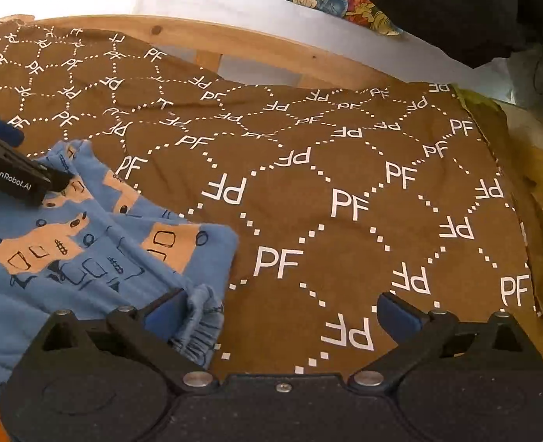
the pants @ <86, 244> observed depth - 0.157 meters
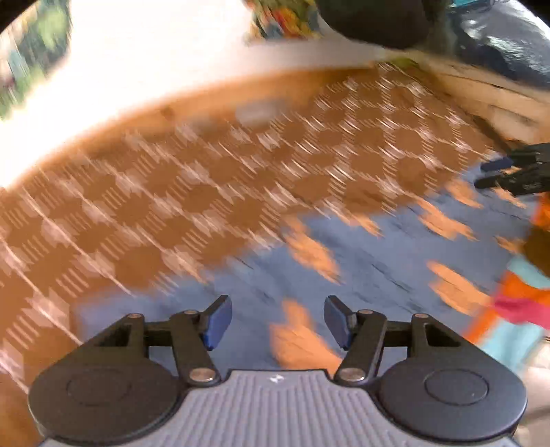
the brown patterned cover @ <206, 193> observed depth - 0.380 meters
